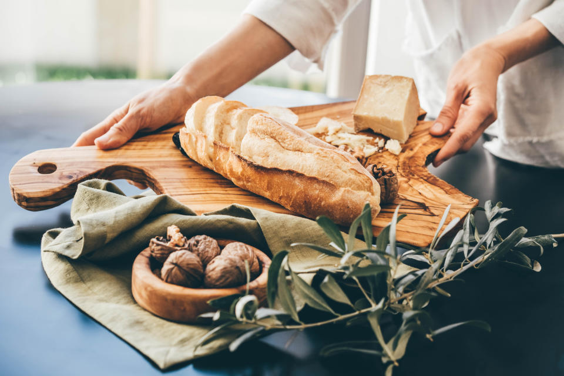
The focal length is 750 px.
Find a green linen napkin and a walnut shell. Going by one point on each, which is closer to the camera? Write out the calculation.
Green linen napkin: at (128, 234), depth ≈ 67.8 cm
Walnut shell: at (225, 272), depth ≈ 59.4 cm
Comparison: 59.4 < 67.8
Closer to the camera: walnut shell
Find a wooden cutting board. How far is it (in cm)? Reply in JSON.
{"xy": [217, 193], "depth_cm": 83.6}
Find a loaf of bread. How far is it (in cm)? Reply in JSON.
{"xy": [278, 160], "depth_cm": 79.4}
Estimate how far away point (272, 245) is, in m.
0.69
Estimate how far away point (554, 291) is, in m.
0.67
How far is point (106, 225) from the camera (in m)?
0.66
